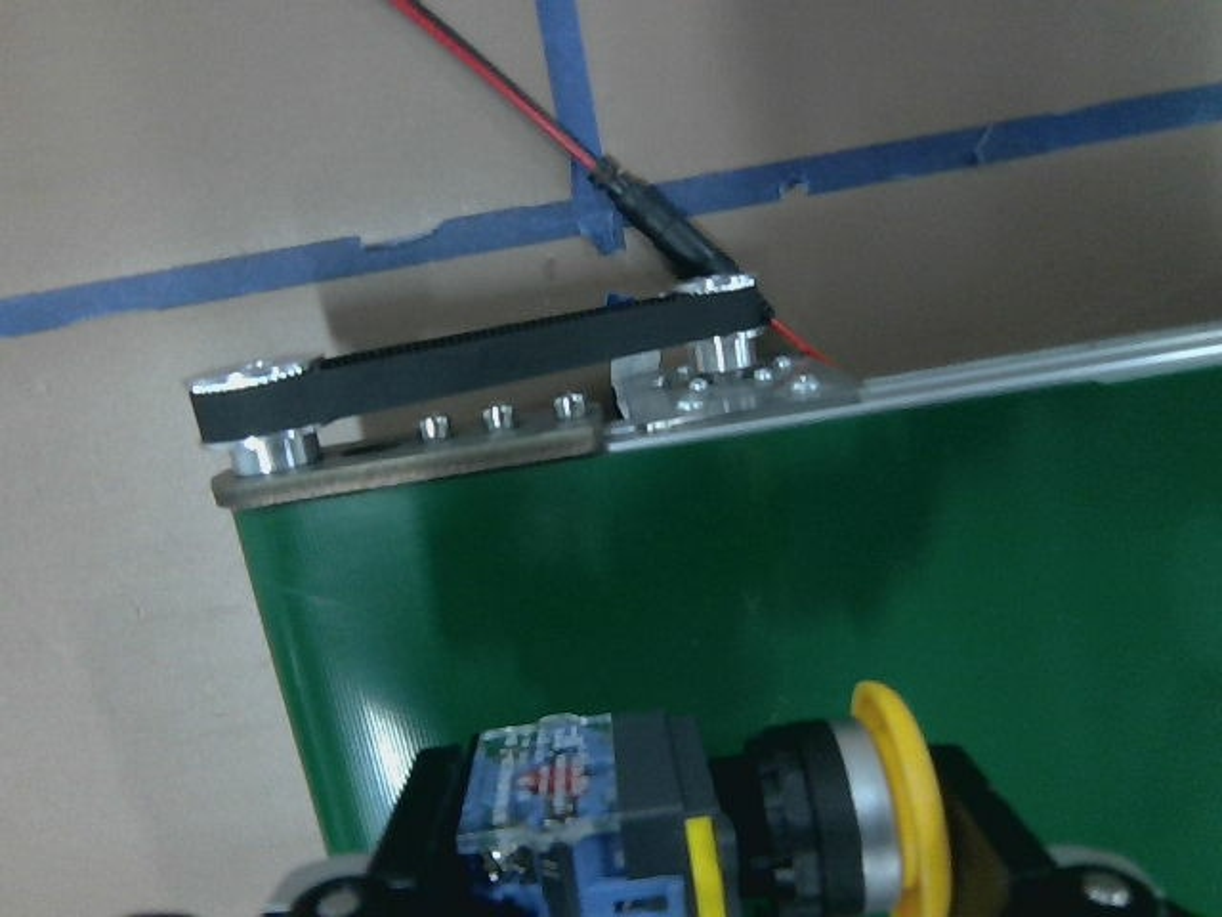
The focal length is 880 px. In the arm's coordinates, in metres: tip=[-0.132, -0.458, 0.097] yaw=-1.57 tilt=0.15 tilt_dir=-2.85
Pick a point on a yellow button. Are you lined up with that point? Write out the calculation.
Yellow button: pixel (711, 799)
Spot straight below the gripper: (668, 696)
Offset right in the image ≈ 0.000 m
Offset up in the image ≈ 0.016 m, ignoring height (the point only appears below the landing spot because of the viewpoint)
Image right, in the arm's axes = (cos(yaw), sin(yaw)) = (cos(-1.57), sin(-1.57)) = (0.001, -1.000)
Image up, in the arm's axes = (-sin(yaw), cos(yaw)) = (1.000, 0.001)
Move = offset right × image right + offset up × image up = 0.000 × (0.001, -1.000) + 0.016 × (1.000, 0.001) = (0.016, 0.000) m
Target = tip + move = (-0.132, -0.458) + (0.016, 0.000) = (-0.116, -0.458) m
Distance to move = √(0.016² + 0.000²) = 0.016 m
Lined up (within 0.02 m)? 0.016 < 0.02, so yes
